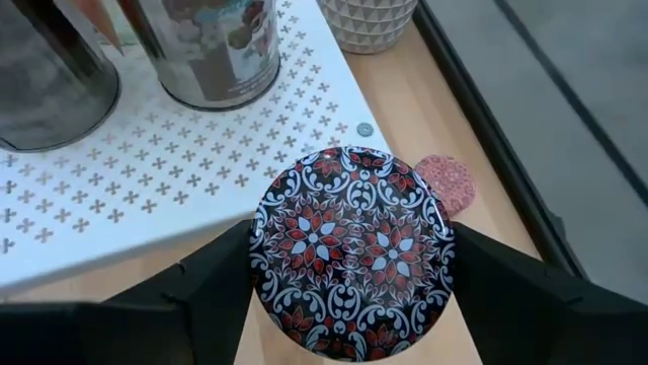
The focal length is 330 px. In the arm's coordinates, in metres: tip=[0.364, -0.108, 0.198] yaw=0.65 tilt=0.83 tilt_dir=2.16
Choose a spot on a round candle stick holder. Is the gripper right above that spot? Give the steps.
Round candle stick holder: pixel (348, 252)
Going straight down, the gripper lands at: (353, 238)
Offset right in the picture ≈ -0.004 m
Offset up in the picture ≈ -0.010 m
Picture right, in the arm's axes = (cos(yaw), sin(yaw)) = (cos(0.65), sin(0.65)) = (0.796, 0.605)
Picture up, in the arm's axes = (-sin(yaw), cos(yaw)) = (-0.605, 0.796)
Move = offset right · picture right + offset up · picture up = -0.004 · (0.796, 0.605) + (-0.010) · (-0.605, 0.796) = (0.003, -0.010) m
Goal = tip + move = (0.364, -0.108) + (0.003, -0.010) = (0.367, -0.118) m
Length of the move = √(0.003² + (-0.010)²) = 0.010 m
Lined up (within 0.02 m)? 0.010 < 0.02, so yes
